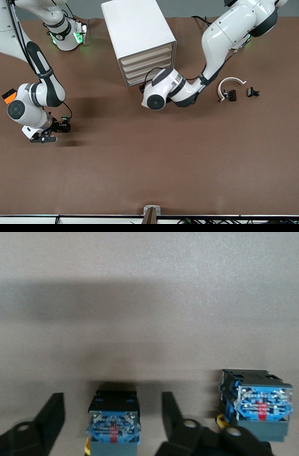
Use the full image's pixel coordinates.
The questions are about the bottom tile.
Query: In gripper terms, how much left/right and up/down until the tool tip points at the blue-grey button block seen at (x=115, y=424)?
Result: 3 millimetres to the right, 7 millimetres down
